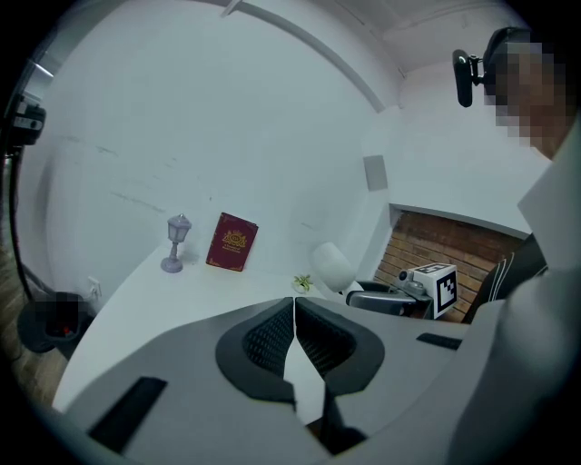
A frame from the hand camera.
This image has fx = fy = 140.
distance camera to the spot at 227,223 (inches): 20
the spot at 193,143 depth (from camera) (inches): 16
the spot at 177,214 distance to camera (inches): 18
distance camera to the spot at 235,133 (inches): 18
